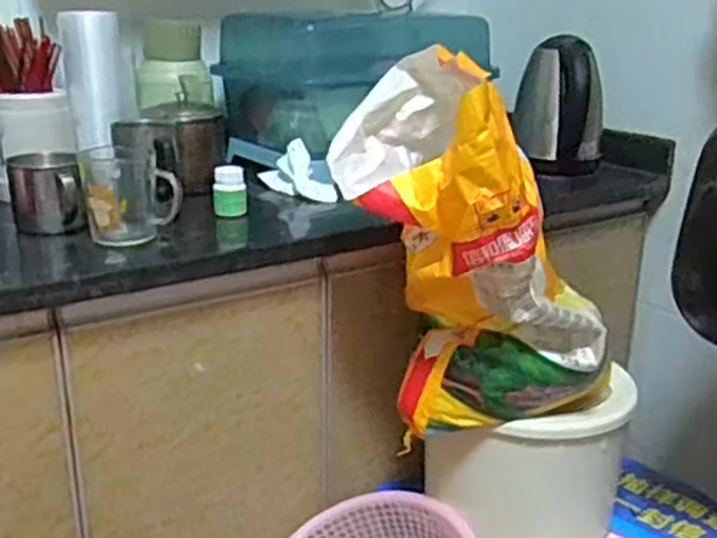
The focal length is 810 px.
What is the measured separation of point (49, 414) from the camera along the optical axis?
923 mm

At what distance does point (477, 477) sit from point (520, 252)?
40.1cm

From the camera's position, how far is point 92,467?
0.97m

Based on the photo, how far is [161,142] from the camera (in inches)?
41.22

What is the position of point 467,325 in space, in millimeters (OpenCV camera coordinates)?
(136, 71, 1007)

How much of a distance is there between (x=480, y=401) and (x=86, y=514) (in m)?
0.49

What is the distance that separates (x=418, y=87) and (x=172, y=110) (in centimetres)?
40.5

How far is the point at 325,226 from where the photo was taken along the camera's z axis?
1.23m

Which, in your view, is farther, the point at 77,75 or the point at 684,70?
the point at 684,70

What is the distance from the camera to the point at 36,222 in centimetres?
101.4

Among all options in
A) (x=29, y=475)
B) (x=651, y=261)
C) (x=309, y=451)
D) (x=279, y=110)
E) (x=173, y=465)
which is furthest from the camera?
(x=651, y=261)

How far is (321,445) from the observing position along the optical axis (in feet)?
3.84

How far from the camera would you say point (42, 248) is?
102.8cm

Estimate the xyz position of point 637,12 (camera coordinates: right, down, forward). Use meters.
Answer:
(0.521, -0.480, 1.484)

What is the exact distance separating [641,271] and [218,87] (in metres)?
0.85

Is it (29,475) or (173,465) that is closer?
(29,475)

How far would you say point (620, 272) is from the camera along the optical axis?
147.6 cm

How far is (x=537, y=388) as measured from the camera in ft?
3.16

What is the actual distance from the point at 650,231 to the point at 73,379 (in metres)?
1.03

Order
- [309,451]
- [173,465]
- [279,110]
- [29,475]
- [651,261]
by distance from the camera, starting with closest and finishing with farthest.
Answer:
[29,475]
[173,465]
[309,451]
[279,110]
[651,261]

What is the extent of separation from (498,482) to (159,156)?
62.3 cm

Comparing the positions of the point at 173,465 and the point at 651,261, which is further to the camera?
the point at 651,261

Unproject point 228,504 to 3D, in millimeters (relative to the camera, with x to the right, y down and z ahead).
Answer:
(-176, 320, 1108)
